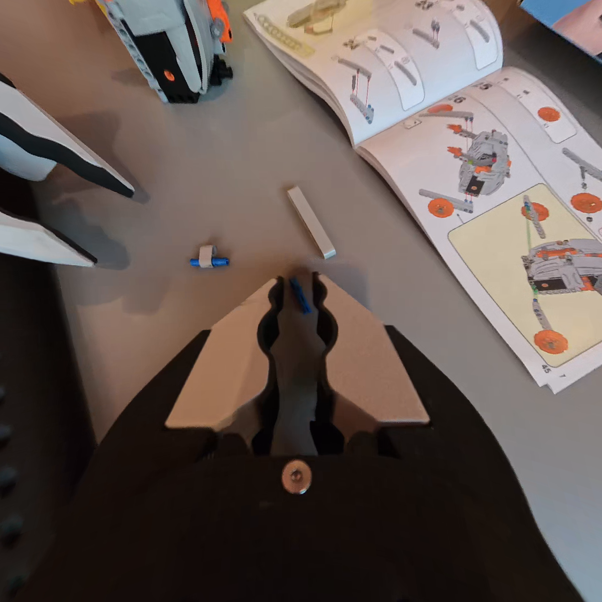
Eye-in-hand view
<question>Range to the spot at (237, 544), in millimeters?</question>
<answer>42mm or so.</answer>
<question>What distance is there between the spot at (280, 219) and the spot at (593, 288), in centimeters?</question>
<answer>Somewhere around 18.2cm.</answer>
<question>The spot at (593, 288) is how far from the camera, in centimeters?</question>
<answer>Roughly 13.7cm.</answer>
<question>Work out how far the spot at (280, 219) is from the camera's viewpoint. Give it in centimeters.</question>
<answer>Depth: 16.9cm.</answer>
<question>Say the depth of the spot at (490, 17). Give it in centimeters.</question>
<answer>The camera is 17.1cm from the spot at (490, 17).</answer>
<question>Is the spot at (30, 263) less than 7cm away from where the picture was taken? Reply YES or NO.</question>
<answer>NO</answer>
